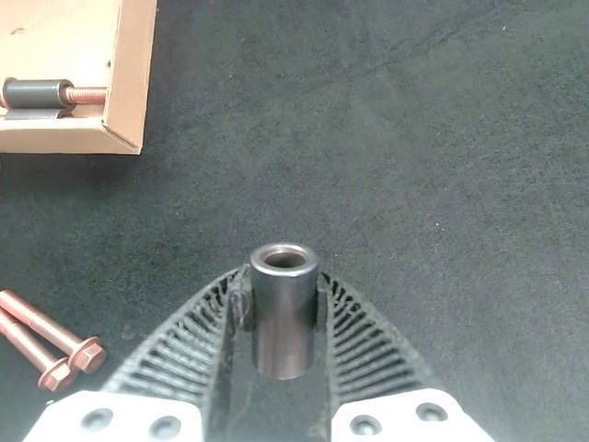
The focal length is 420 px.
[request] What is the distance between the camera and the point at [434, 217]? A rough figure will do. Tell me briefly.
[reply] Looks like 0.23 metres.
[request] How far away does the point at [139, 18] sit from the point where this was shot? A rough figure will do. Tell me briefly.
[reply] 0.25 metres or so.
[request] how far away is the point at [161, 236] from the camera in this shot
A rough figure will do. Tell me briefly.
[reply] Maybe 0.25 metres.
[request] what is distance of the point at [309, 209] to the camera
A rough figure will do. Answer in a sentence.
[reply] The camera is 0.24 metres from the point at [309, 209].
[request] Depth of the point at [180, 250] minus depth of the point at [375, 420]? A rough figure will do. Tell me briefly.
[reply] Around 0.17 metres deeper.
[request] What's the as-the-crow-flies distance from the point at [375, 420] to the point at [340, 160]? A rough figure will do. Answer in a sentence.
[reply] My estimate is 0.18 metres.
